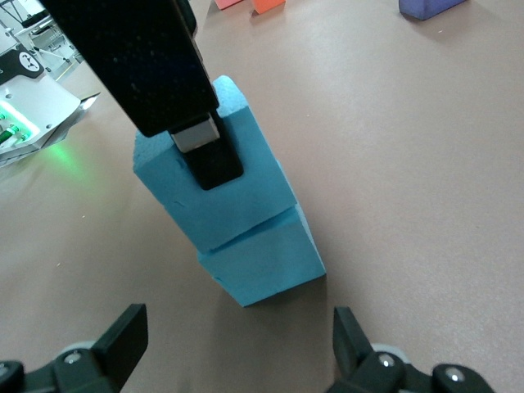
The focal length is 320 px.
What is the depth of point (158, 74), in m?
0.101
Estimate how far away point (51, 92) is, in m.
0.634
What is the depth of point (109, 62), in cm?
9.6
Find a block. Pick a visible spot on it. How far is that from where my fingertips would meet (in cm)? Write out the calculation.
Where the fingertips would meet: at (243, 313), depth ≈ 16.4 cm
Block: at (272, 258), depth ≈ 18.9 cm
Forward = object depth - fingertip depth = 18.9 - 16.4 = 2.5 cm
Right of the fingertips ≈ 1.6 cm
Down from the fingertips ≈ -2.4 cm
Distance = √(forward² + right² + down²) = √(2.5² + 1.6² + (-2.4)²) = 3.8 cm
